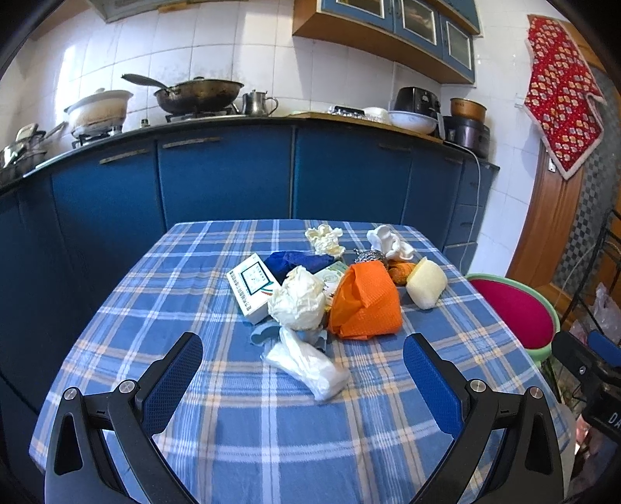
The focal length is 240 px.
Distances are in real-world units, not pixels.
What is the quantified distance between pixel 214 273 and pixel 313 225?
244mm

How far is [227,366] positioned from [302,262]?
15.9cm

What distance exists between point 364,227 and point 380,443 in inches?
17.33

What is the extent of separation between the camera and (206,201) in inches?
23.98

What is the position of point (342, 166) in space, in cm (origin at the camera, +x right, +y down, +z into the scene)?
(11.8, -31.1, 70.1)

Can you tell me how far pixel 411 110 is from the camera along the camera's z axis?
0.90m

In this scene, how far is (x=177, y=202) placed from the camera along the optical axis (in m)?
0.58

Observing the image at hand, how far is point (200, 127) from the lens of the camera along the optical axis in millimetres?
502

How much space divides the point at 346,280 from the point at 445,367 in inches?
6.61

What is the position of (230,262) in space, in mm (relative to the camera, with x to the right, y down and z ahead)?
(-116, -4, 362)

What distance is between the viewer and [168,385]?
71mm

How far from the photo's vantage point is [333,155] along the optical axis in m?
0.67

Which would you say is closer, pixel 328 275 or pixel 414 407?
pixel 414 407

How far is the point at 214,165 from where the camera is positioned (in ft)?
1.87

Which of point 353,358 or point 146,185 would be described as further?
point 146,185

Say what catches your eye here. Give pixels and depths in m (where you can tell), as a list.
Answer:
- blue plaid tablecloth [241,423]: 0.152 m
- small white box [252,285]: 0.269 m
- wok [198,93]: 0.562 m
- orange cloth [367,302]: 0.220 m
- clear plastic bag [307,366]
- yellow sponge [426,284]: 0.276 m

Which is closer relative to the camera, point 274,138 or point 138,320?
point 138,320

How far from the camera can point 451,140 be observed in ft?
3.24
